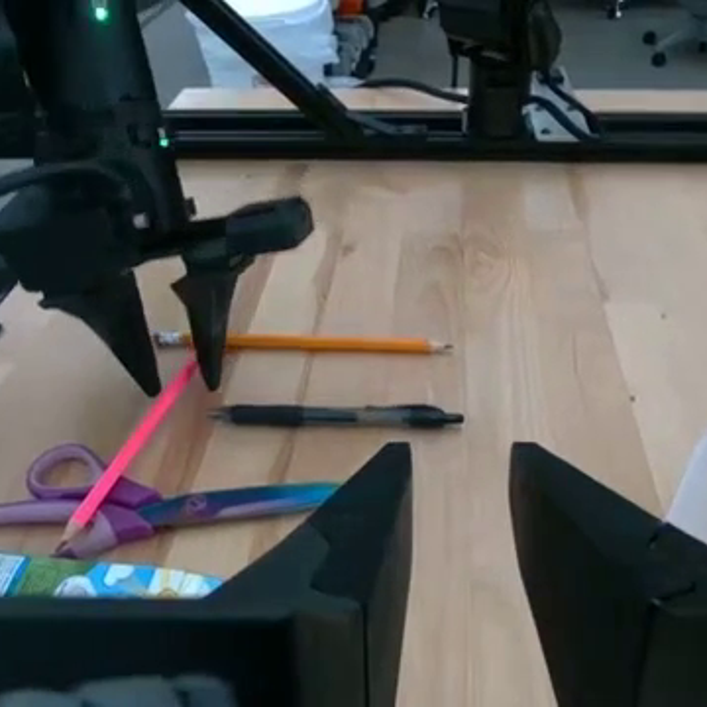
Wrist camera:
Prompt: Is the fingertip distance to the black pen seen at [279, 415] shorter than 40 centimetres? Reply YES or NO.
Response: YES

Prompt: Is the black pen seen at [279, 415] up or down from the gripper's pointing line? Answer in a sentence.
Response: In the tool frame, the vertical direction toward the black pen seen at [279, 415] is down.

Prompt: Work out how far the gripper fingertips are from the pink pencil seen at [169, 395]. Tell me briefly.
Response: Approximately 29.5 centimetres.

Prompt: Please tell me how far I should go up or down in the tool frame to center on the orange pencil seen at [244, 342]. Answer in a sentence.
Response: The gripper's vertical error to the orange pencil seen at [244, 342], expressed in its own frame, is 7.6 centimetres down.

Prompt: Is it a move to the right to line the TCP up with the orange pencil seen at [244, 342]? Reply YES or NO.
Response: NO

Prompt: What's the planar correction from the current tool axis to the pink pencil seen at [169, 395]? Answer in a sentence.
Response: The sideways and vertical offset from the gripper's axis to the pink pencil seen at [169, 395] is 14.2 centimetres left and 9.4 centimetres down.

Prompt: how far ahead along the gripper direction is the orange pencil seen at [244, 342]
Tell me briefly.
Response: About 28.3 centimetres, forward only.

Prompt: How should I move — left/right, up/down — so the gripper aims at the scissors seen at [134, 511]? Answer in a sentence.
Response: 13.7 centimetres left and 12.0 centimetres down should do it.

